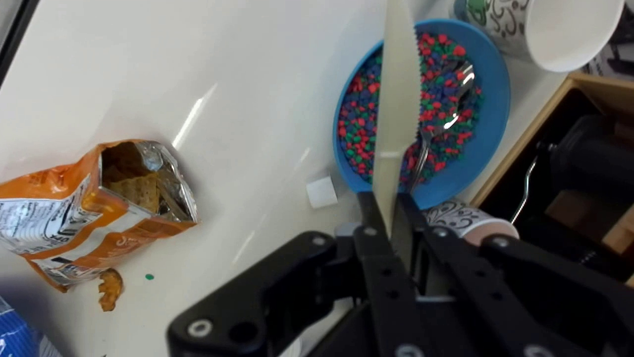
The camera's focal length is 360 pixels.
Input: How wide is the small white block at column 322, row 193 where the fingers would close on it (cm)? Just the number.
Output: 2.9
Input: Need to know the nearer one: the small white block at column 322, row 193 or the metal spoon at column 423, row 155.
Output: metal spoon
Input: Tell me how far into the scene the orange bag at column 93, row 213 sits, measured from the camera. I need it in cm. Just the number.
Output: 25.5
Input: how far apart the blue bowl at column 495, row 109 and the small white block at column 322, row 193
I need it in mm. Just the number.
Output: 178
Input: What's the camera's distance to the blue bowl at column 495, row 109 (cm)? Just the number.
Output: 32.1
